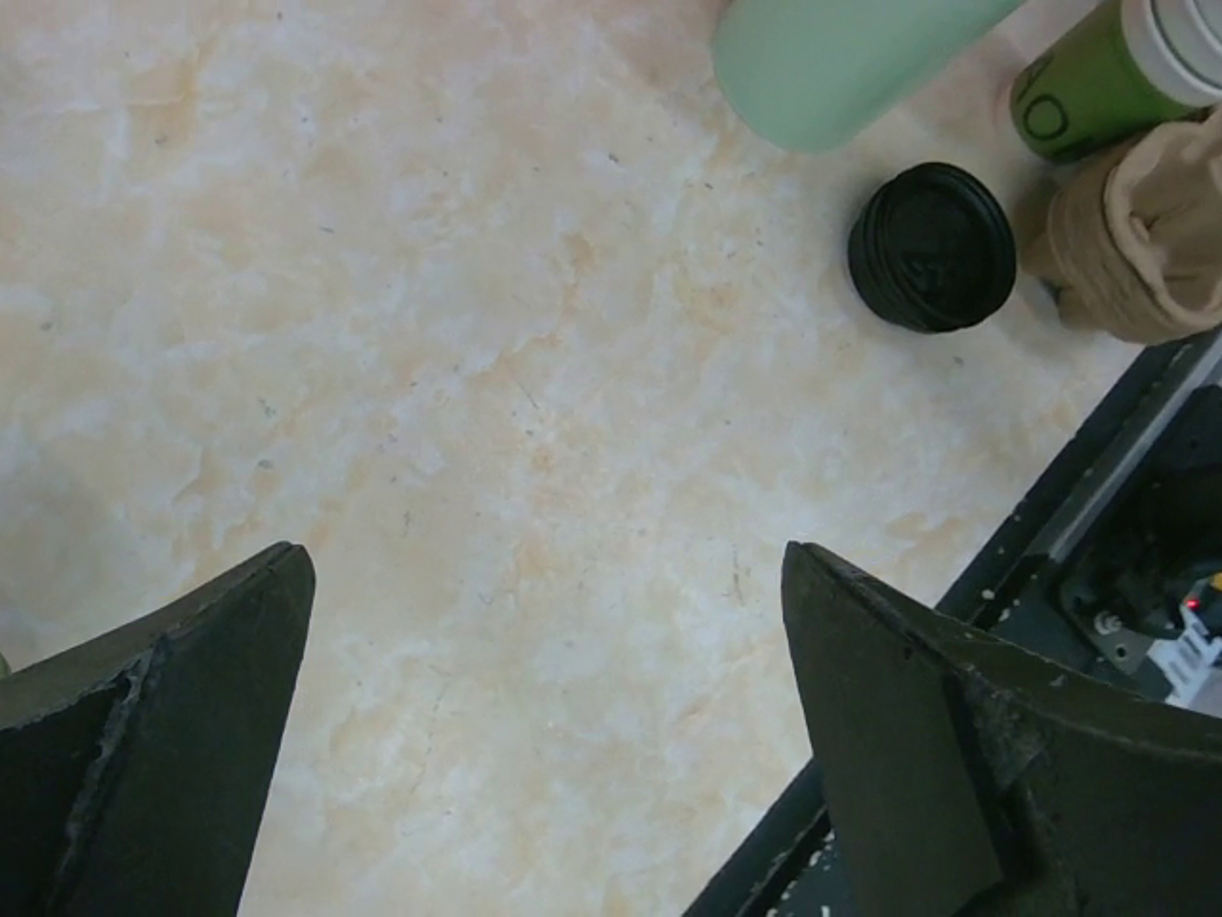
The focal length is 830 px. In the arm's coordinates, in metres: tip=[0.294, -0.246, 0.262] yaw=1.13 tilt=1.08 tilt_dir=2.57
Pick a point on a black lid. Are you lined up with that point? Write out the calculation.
Black lid: at (932, 239)
Spot straight below the gripper: (415, 601)
Gap right in the image ≈ 0.280 m
Gap up in the image ≈ 0.203 m
Image right, in the arm's axes = (cos(yaw), sin(yaw)) = (cos(1.13), sin(1.13)) = (0.427, 0.904)
Image up, in the arm's axes = (-sin(yaw), cos(yaw)) = (-0.904, 0.427)
Move = gap right × image right + gap up × image up = 0.280 × (0.427, 0.904) + 0.203 × (-0.904, 0.427) = (-0.064, 0.340) m
New position = tip + move = (0.294, -0.246) + (-0.064, 0.340) = (0.230, 0.094) m
Distance to move = √((-0.064)² + 0.340²) = 0.346 m
Lined up (within 0.02 m)? 0.346 ≥ 0.02, so no
